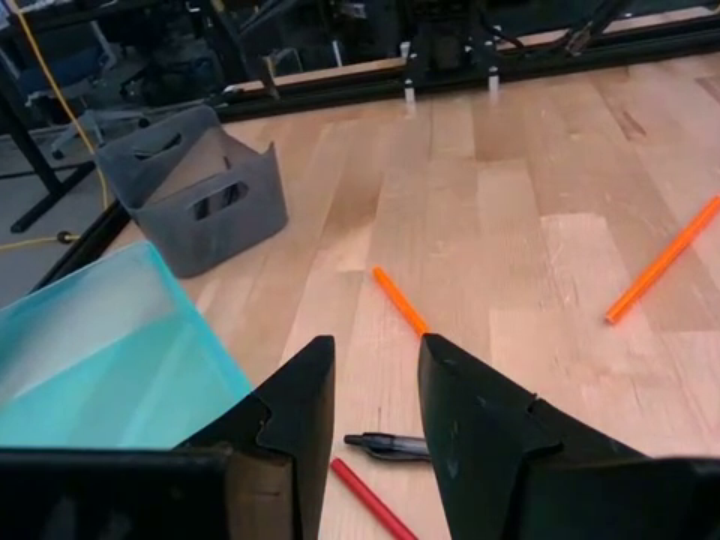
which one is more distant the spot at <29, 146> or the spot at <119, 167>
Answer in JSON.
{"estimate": "spot at <29, 146>"}
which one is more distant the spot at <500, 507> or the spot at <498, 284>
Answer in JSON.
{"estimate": "spot at <498, 284>"}
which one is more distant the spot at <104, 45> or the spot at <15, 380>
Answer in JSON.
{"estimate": "spot at <104, 45>"}
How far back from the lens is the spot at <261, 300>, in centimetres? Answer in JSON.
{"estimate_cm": 39.5}
